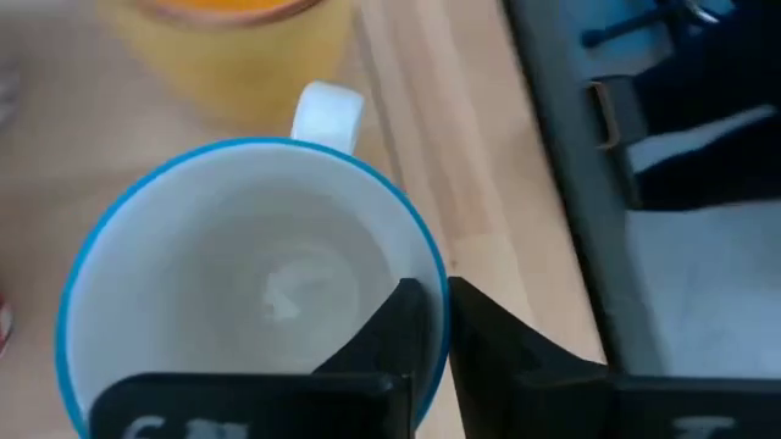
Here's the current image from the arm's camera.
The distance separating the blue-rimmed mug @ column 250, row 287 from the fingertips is 62 millimetres.
